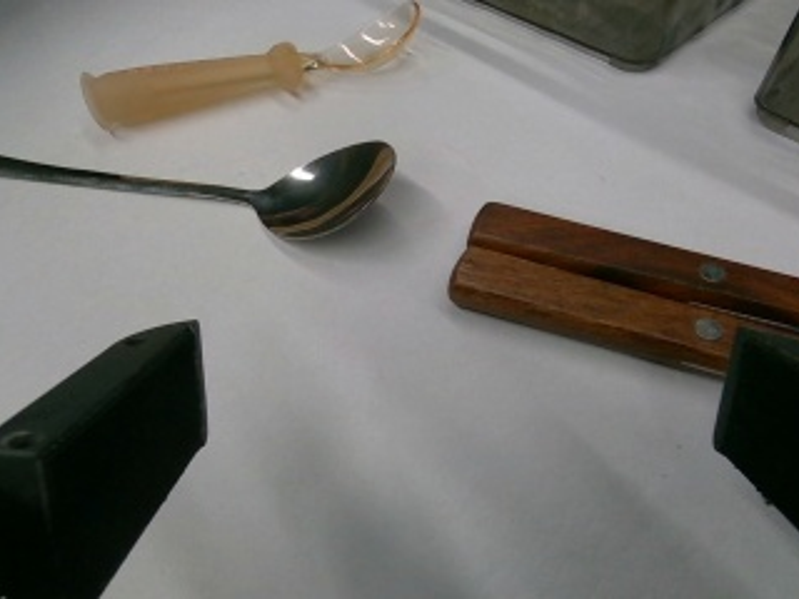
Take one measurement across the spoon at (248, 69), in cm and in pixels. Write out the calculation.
Real size ≈ 12.5 cm
Edge pixels: (88, 105), (414, 32)
Apparent size = √((414 − 88)² + (105 − 32)²) = 334 px
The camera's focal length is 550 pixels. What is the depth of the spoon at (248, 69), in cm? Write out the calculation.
Distance = focal length × real size ÷ apparent size = 550 × 12.5 ÷ 334 = 20.6 cm
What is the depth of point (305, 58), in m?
0.208
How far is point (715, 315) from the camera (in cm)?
12.6
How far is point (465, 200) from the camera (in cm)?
16.6
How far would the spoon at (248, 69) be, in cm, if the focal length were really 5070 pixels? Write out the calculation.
Distance = focal length × real size ÷ apparent size = 5070 × 12.5 ÷ 334 = 189.7 cm
